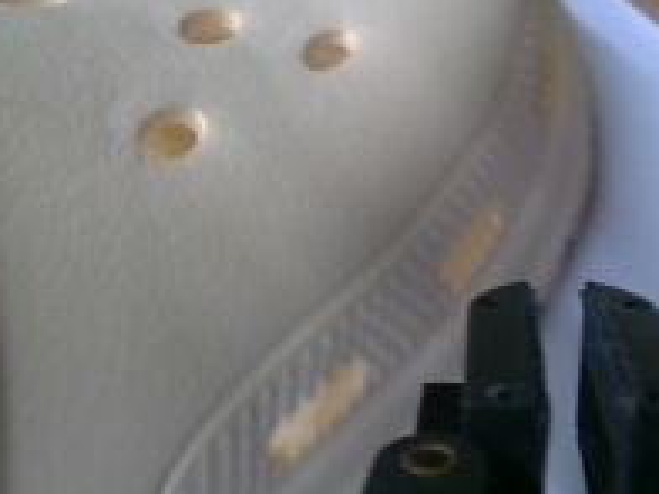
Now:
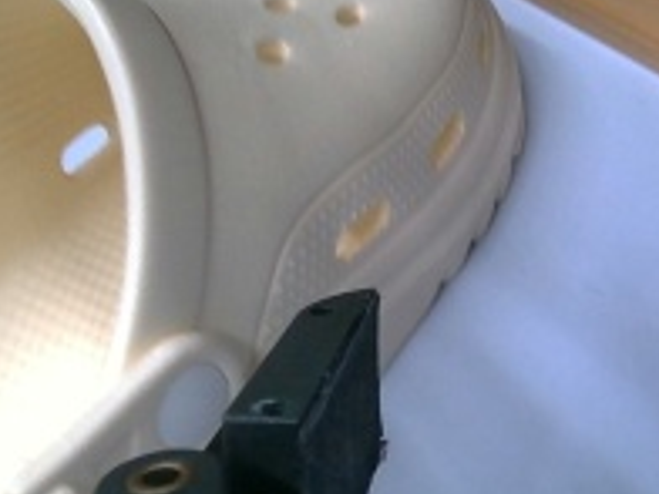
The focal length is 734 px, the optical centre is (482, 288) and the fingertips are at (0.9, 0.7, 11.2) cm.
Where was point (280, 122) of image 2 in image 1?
[170, 273]
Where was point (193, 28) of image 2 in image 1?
[8, 101]
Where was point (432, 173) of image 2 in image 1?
[442, 297]
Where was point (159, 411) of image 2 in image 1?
out of view
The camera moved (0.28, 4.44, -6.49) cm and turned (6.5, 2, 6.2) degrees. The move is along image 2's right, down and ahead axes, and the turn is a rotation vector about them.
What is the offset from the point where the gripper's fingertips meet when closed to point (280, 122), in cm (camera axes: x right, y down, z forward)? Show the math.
Same point in image 1: (170, 273)
Lens distortion: small
Corrected for the turn = (170, 273) rotated by (-6.5, -2, -6.2) degrees = (142, 393)
Disparity in y = 393 - 122 = 271 px
Pixels from centre = 393 - 288 = 105 px
Depth = (focal length * move down - pixels from centre * move ahead) / disparity = (734 * 4.44 - 105 * (-6.49)) / 271 = (3258.96 - (-681.45)) / 271 = 3940.41 / 271 = 14.5 cm
Right of the camera = (x - centre x) * depth / focal length = (280 - 482) * 14.5 / 734 = -4.0 cm
Down from the camera = (y - centre y) * depth / focal length = (122 - 288) * 14.5 / 734 = -3.3 cm
From the fingertips = (right, down, depth) - fingertips = (-4.0, -3.3, 14.5) - (0.9, 0.7, 11.2) = (-4.9, -4.0, 3.3) cm
Between the fingers? no
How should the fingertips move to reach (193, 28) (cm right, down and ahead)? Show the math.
Same point in image 1: (8, 101)
Lens distortion: small
Corrected for the turn = (8, 101) rotated by (-6.5, -2, -6.2) degrees = (-33, 237)
Disparity in x = -33 - 193 = -226 px
Pixels from centre = -33 - 482 = -515 px
Depth = (focal length * move right - pixels from centre * move ahead) / disparity = (734 * 0.28 - (-515) * (-6.49)) / (-226) = (205.52 - 3342.35) / (-226) = -3136.83 / (-226) = 13.9 cm
Right of the camera = (x - centre x) * depth / focal length = (193 - 482) * 13.9 / 734 = -5.5 cm
Down from the camera = (y - centre y) * depth / focal length = (28 - 288) * 13.9 / 734 = -4.9 cm
From the fingertips = (right, down, depth) - fingertips = (-5.5, -4.9, 13.9) - (0.9, 0.7, 11.2) = (-6.4, -5.6, 2.7) cm
Between the fingers? no
